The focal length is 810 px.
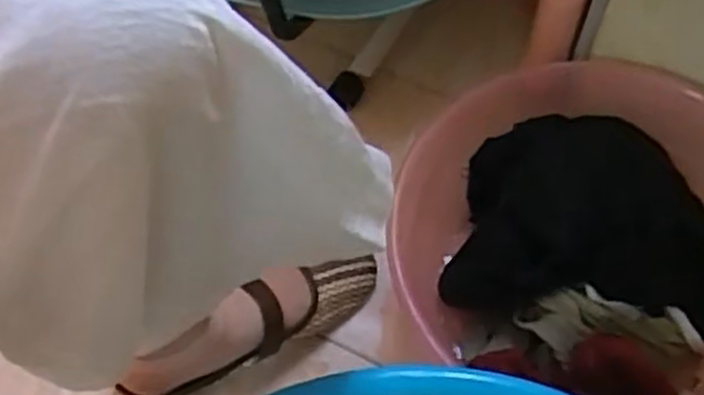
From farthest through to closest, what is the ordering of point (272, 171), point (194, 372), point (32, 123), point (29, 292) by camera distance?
point (194, 372), point (272, 171), point (29, 292), point (32, 123)

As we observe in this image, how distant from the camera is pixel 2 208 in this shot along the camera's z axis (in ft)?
0.959

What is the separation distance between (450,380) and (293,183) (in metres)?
0.206

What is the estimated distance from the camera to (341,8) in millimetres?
741

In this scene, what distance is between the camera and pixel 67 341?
0.362 meters

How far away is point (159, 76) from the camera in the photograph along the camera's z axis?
297 mm

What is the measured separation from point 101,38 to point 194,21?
0.040 meters

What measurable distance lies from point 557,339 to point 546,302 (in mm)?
31

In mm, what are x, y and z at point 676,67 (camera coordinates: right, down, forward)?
(306, -123, 753)

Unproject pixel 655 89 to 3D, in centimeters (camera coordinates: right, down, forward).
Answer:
(26.6, -9.5, 70.0)

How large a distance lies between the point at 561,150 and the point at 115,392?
17.33 inches

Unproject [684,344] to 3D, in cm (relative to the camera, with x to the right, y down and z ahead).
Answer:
(28.0, 12.4, 67.5)

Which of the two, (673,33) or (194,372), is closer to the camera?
(194,372)

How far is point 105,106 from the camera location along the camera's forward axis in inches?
11.28

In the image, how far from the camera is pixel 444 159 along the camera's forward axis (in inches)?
29.12

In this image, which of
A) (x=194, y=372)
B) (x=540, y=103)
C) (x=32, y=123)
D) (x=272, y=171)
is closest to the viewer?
(x=32, y=123)

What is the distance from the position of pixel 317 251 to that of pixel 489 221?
300mm

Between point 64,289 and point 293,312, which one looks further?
point 293,312

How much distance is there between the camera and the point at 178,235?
38.4cm

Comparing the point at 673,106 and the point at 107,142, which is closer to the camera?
the point at 107,142

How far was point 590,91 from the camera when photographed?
716mm

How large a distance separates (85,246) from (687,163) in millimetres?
587

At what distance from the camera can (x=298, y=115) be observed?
0.368 m
